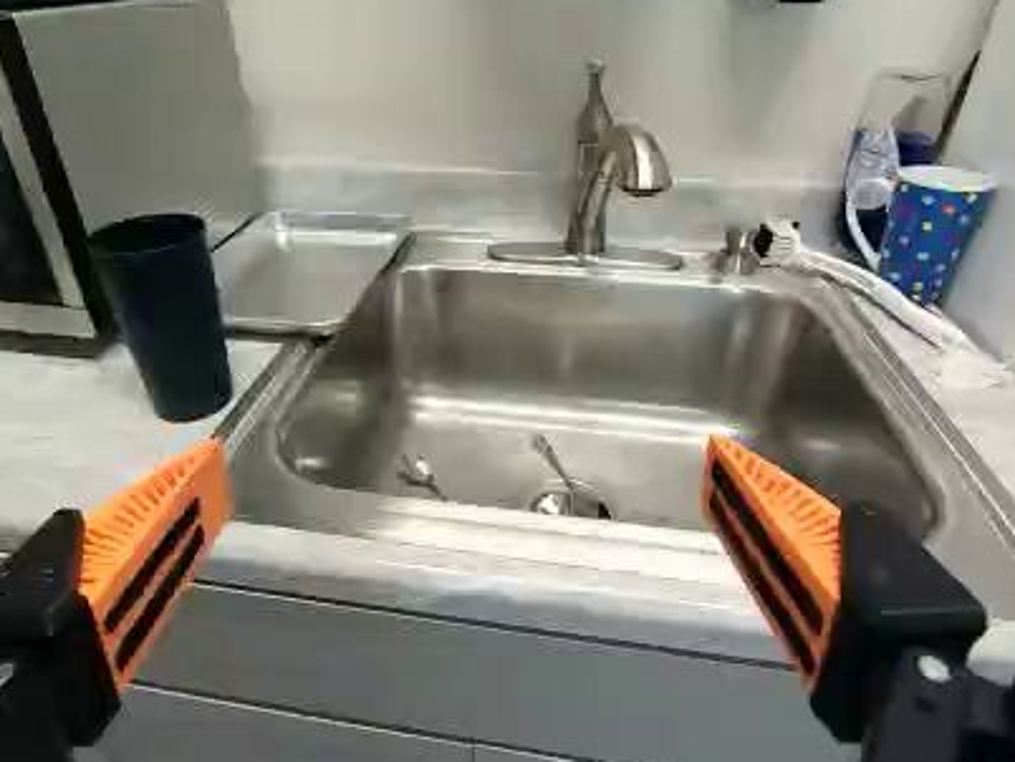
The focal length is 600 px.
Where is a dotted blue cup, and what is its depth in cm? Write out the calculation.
Position in the image: (937, 203)
Endpoints: (909, 294), (951, 167)
Size in pixels = √((951 - 909)² + (294 - 167)²) = 134 px
Actual size ≈ 14.4 cm
Distance = focal length × actual size / size in pixels = 600 × 14.4 / 134 = 64.5 cm
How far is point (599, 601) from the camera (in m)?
0.390
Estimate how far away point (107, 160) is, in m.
0.587
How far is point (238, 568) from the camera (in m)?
0.426
